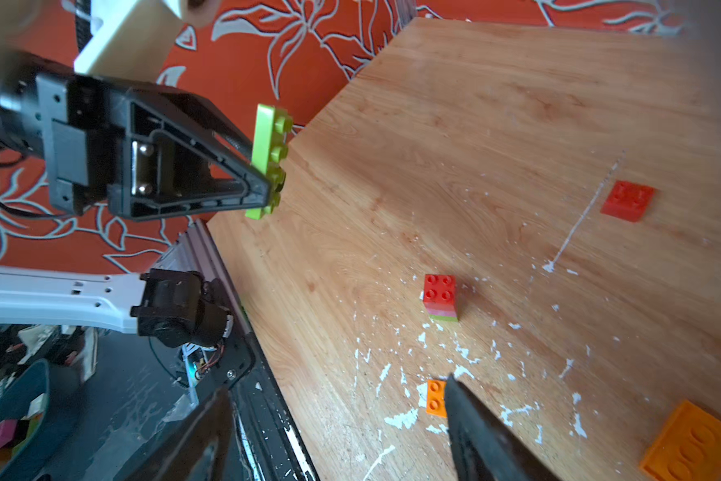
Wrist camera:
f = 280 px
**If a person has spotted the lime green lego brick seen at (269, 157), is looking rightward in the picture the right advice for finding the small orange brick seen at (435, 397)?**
yes

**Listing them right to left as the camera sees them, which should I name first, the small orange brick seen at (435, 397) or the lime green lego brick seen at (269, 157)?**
the small orange brick

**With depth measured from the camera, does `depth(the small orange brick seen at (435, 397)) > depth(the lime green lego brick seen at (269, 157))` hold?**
yes

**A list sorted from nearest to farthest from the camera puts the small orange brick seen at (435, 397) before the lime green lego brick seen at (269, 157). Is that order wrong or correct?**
wrong

